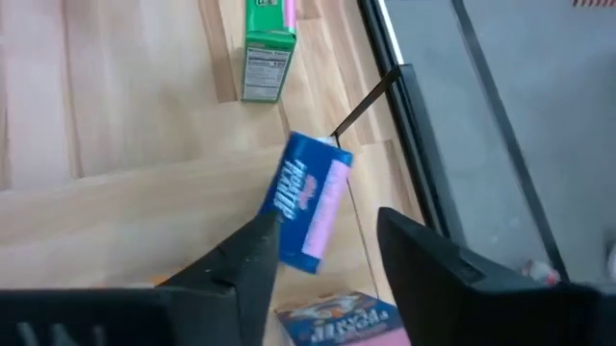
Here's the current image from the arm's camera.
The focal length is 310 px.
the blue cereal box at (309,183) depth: 17.5 centimeters
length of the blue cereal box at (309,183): 7.0 centimeters
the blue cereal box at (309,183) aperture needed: 4.0 centimeters
